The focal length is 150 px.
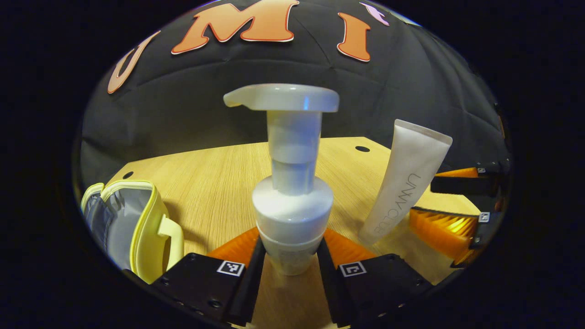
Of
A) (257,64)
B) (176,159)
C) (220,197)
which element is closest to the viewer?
(220,197)

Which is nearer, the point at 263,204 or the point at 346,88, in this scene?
the point at 263,204

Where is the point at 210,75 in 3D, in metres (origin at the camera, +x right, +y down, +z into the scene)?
(-0.232, -0.298, 0.290)

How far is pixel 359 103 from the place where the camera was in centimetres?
47.7

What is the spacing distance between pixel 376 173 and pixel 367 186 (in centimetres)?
7.4

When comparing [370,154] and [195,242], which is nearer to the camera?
[195,242]

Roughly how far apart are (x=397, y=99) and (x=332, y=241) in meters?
0.784

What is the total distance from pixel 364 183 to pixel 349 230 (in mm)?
140

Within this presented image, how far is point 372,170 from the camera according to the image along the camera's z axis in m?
0.335

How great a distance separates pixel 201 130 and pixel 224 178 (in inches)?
9.43

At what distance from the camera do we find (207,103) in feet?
1.133

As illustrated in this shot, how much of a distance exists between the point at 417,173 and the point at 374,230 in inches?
3.90

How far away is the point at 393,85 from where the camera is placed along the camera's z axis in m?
0.458

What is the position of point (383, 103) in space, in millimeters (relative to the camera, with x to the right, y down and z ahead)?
(416, -329, 506)

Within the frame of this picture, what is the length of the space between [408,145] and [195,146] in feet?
1.786

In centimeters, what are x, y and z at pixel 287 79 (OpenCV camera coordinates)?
(-1.4, -30.8, 37.4)

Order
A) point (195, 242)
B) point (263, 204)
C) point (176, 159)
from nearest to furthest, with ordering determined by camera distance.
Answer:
point (263, 204)
point (195, 242)
point (176, 159)

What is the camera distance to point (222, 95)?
1.134 feet

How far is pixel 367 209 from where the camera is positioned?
217 millimetres

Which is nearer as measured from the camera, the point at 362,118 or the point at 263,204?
the point at 263,204

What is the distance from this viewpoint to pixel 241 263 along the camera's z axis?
0.237 ft

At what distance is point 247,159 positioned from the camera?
0.377 meters

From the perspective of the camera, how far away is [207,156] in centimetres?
39.1
